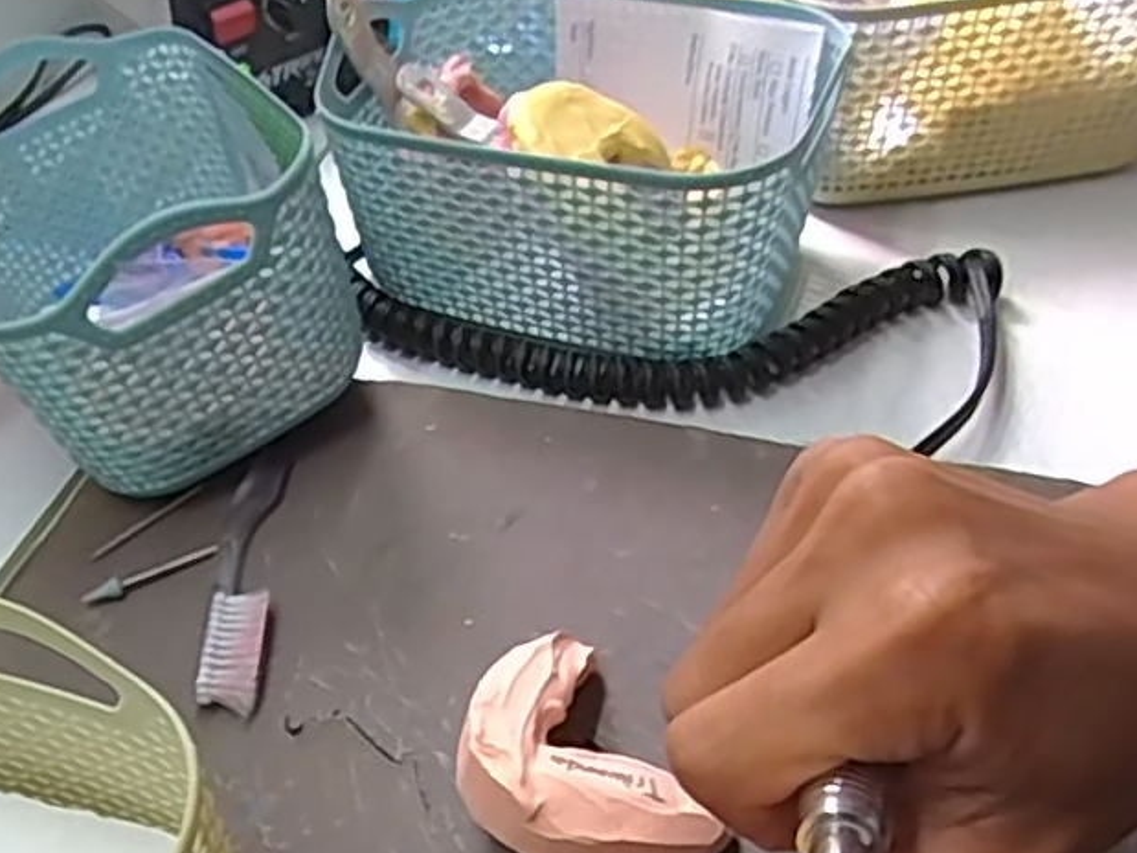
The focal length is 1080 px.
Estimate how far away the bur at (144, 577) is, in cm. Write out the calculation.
Edge pixels: (82, 600), (216, 555)
Real size ~ 4.4 cm
Size in the image = sqrt((216 - 82)**2 + (600 - 555)**2) = 141 px
Depth = focal length * real size / size in the image = 1080 * 4.4 / 141 = 33.7 cm
